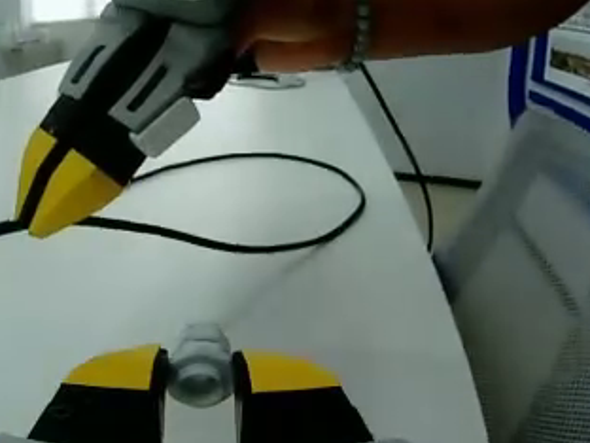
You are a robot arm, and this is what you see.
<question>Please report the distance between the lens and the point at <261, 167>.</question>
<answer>The depth is 551 millimeters.</answer>
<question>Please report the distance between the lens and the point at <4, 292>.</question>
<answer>The depth is 256 millimeters.</answer>
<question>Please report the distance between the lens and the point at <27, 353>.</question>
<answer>The depth is 213 millimeters.</answer>
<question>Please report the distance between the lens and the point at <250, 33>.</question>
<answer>The depth is 184 millimeters.</answer>
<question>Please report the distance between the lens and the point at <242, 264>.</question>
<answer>The depth is 349 millimeters.</answer>
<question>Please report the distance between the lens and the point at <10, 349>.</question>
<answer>The depth is 211 millimeters.</answer>
